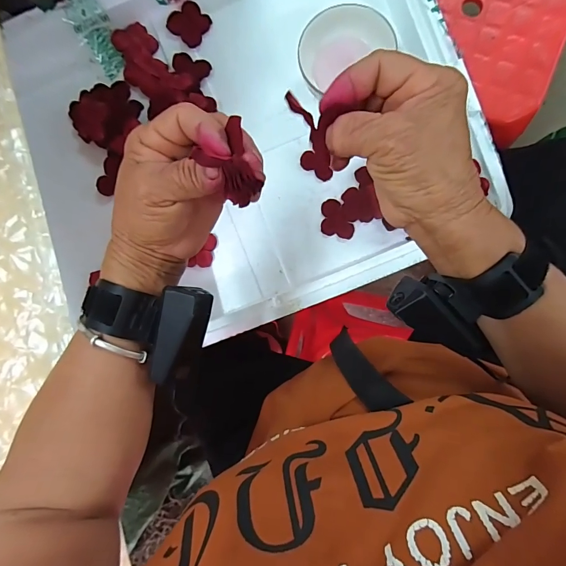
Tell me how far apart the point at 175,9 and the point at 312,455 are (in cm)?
56.0

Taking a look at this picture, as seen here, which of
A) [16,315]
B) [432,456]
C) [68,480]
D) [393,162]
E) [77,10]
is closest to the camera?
[432,456]

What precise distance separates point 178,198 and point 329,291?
0.246 meters

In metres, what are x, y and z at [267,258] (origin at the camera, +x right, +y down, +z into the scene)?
(-0.020, -0.033, 0.486)

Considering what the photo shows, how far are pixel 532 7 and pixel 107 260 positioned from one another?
0.638 meters

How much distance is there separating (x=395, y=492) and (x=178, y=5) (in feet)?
1.943

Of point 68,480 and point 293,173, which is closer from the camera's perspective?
point 68,480

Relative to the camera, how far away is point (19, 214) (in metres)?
0.299

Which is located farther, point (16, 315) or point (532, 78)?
point (532, 78)

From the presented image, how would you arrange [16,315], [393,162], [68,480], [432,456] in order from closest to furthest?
[432,456] < [393,162] < [68,480] < [16,315]

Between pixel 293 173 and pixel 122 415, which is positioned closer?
pixel 122 415

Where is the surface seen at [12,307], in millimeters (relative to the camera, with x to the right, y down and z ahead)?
(-222, 21, 298)

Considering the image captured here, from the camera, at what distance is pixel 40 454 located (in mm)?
228

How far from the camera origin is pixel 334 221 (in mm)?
480

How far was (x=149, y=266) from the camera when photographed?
262mm

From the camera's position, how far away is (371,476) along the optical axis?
187 mm

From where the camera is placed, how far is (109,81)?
49.8 centimetres

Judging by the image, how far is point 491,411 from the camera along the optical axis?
188 millimetres

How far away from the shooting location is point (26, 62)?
0.446m

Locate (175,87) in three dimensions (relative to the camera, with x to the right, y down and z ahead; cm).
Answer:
(-13.7, -25.0, 47.3)

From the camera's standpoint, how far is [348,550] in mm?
158

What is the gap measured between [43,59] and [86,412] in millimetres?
457

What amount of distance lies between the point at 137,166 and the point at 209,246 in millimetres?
255
